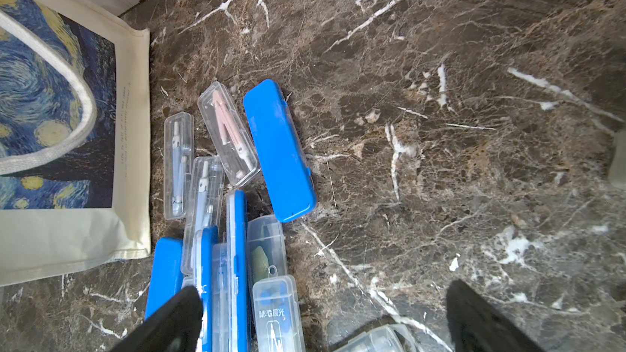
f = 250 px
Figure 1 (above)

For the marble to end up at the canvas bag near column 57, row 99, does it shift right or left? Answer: left
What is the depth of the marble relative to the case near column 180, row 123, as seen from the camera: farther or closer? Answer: closer
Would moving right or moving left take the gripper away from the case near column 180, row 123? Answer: right
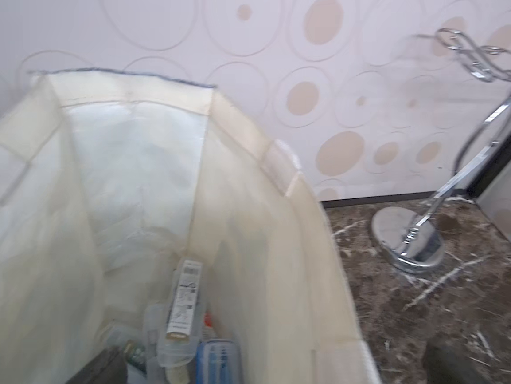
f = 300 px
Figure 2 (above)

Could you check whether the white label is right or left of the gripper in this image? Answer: left
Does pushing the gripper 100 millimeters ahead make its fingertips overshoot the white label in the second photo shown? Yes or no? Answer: no
